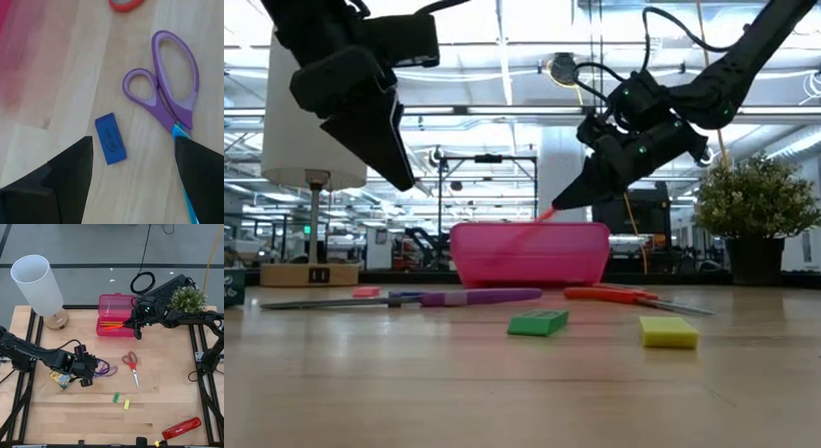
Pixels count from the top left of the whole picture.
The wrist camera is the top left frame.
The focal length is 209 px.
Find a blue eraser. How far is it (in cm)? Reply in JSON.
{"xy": [111, 139], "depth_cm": 20.8}
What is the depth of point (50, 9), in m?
0.27
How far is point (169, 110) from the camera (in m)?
0.20
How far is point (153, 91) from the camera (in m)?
0.20
